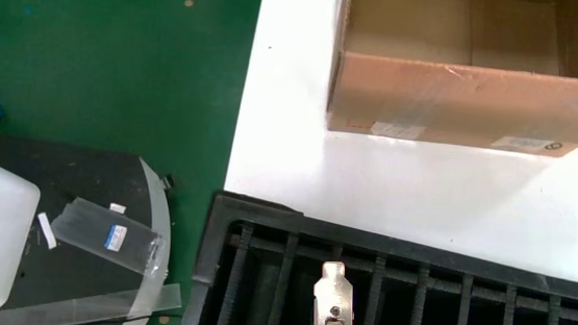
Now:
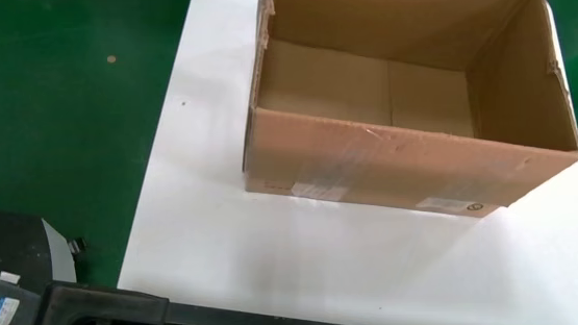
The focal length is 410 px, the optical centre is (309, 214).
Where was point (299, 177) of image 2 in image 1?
[380, 116]
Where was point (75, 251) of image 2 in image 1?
[166, 187]
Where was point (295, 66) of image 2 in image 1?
[375, 5]
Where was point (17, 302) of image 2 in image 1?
[125, 229]
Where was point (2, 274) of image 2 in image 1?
[112, 205]
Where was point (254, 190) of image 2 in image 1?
[336, 128]
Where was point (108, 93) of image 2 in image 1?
[187, 37]
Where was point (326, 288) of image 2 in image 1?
[401, 220]
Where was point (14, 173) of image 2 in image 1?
[110, 116]
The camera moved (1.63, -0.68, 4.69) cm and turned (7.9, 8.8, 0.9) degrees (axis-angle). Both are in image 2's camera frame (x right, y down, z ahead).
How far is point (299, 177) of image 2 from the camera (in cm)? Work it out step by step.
In image 1: (380, 116)
Lens distortion: small
Corrected for the turn = (380, 116) rotated by (-7.9, -8.8, -0.9) degrees = (314, 175)
Parallax in x = 314 - 299 = 15 px
Pixels from centre = 314 - 309 = 5 px
Depth = (focal length · move right - pixels from centre · move ahead) / parallax = (410 · 1.63 - 5 · 4.69) / 15 = (668.3 - 23.45) / 15 = 644.85 / 15 = 43.0 cm
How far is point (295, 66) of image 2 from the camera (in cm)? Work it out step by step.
In image 1: (375, 5)
Lens distortion: small
Corrected for the turn = (375, 5) rotated by (-7.9, -8.8, -0.9) degrees = (307, 74)
Parallax in x = 307 - 295 = 12 px
Pixels from centre = 307 - 309 = -2 px
Depth = (focal length · move right - pixels from centre · move ahead) / parallax = (410 · 1.63 - (-2) · 4.69) / 12 = (668.3 - (-9.38)) / 12 = 677.68 / 12 = 56.5 cm
